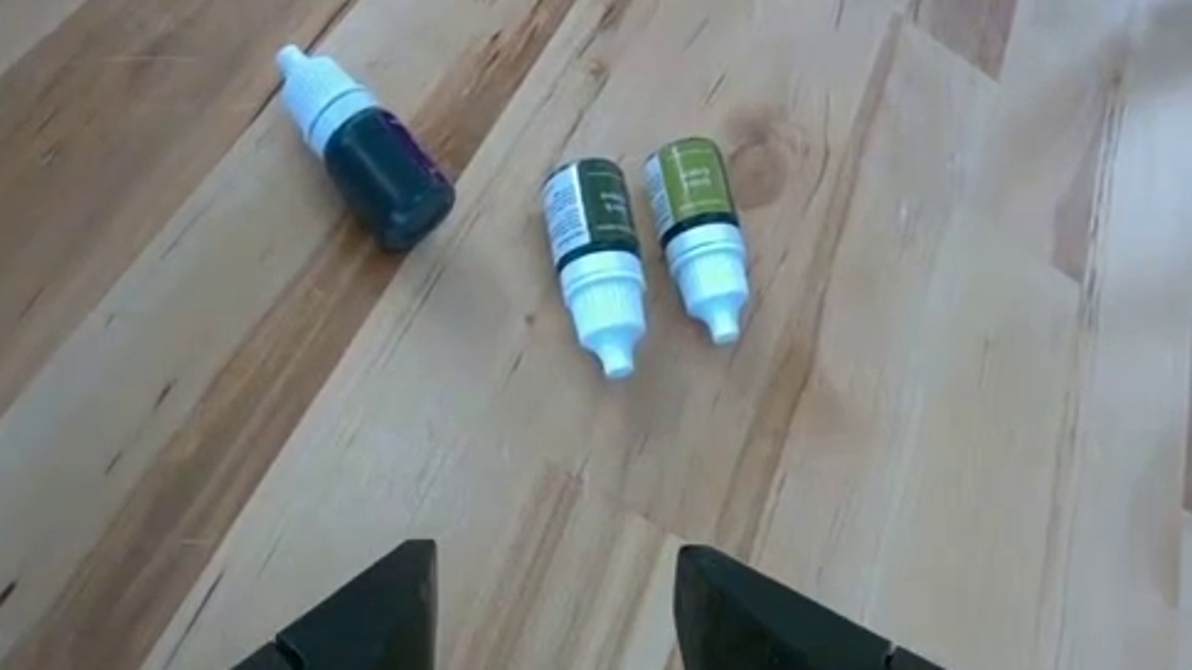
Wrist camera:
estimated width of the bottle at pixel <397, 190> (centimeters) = 1.8
